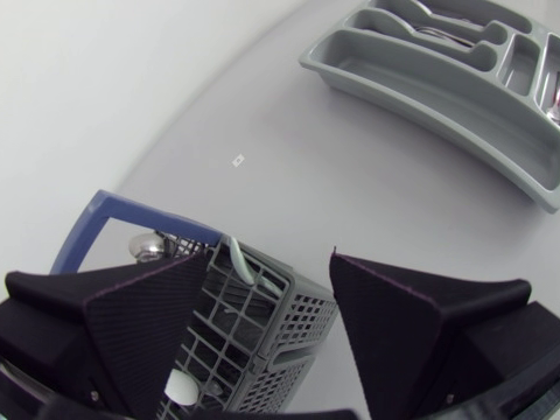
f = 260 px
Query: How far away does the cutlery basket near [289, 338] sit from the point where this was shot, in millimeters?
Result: around 165 mm
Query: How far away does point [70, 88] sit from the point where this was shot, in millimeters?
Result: around 368 mm
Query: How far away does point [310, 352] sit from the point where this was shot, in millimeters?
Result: around 215 mm
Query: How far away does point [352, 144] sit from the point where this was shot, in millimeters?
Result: around 297 mm
